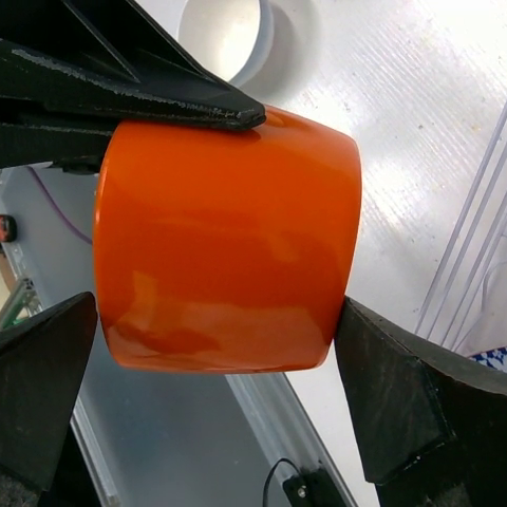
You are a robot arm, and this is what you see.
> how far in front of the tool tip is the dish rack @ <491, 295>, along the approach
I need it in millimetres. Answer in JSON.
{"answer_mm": 119}
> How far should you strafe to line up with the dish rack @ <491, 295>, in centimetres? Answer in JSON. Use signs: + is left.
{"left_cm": -23.3}
